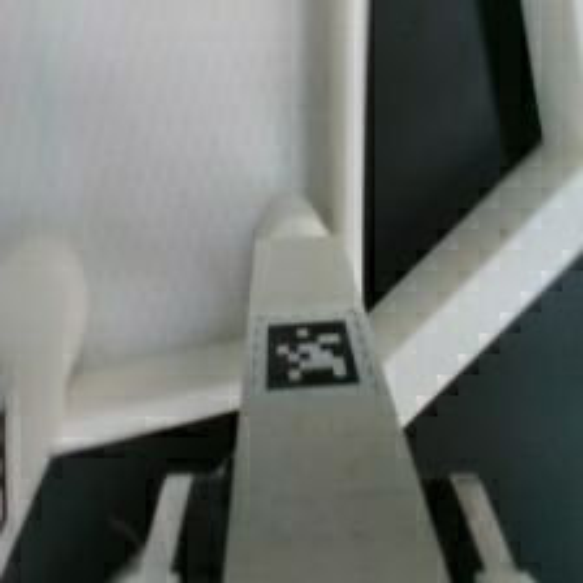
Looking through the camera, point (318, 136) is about eighteen centimetres away.
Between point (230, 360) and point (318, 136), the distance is seven centimetres.
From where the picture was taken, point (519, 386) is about twenty-two centimetres away.
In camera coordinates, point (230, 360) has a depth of seventeen centimetres.
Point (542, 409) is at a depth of twenty-two centimetres.
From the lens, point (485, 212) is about nineteen centimetres away.
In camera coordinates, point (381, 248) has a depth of nineteen centimetres.
